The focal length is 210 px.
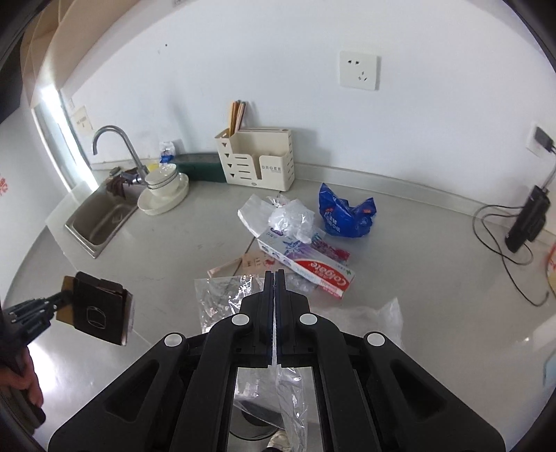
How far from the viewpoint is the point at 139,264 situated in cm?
47.9

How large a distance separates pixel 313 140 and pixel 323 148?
36mm

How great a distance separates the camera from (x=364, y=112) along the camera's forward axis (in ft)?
1.42

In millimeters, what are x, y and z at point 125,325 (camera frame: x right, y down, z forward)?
(-185, 120, 193)

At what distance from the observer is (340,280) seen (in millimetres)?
354

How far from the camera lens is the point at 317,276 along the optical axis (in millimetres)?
369

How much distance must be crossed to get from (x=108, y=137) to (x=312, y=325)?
1.37 m

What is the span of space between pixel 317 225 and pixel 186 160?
51.4cm

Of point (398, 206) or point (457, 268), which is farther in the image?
point (398, 206)

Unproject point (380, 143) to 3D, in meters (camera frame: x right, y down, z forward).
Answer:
(0.267, -0.217, 0.477)

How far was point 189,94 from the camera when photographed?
0.55 metres

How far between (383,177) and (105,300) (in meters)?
0.65

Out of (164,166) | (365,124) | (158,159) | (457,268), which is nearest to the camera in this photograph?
(457,268)

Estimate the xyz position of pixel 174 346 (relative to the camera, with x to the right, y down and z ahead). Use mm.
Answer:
(-36, 42, 60)

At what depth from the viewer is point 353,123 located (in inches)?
18.41

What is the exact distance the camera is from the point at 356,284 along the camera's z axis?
38.8 centimetres

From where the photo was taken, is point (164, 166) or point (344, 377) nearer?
point (344, 377)

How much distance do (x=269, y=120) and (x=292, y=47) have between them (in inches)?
8.84

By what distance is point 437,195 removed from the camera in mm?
484

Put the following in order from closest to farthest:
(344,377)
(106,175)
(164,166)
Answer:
1. (344,377)
2. (164,166)
3. (106,175)

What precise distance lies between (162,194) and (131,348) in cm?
46.9

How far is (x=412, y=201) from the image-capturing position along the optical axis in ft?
1.73

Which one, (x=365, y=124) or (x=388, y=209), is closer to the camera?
(x=365, y=124)
